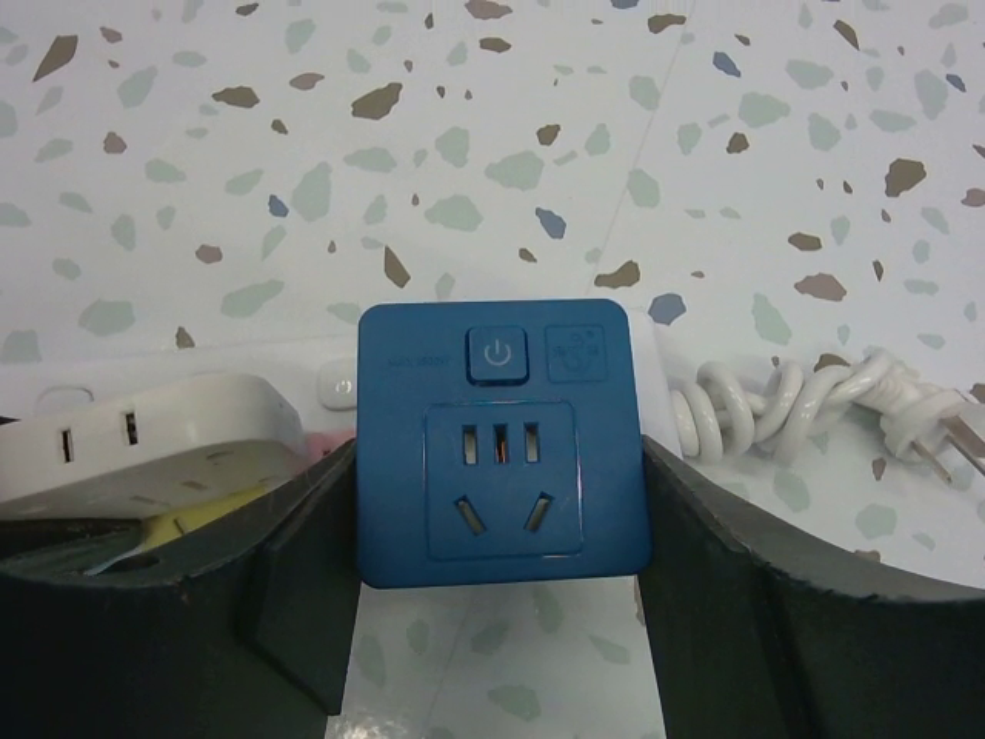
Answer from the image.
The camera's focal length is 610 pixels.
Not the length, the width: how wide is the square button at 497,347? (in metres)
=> 0.012 m.
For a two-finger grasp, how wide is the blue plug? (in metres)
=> 0.058 m.
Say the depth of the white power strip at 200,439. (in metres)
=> 0.127 m.
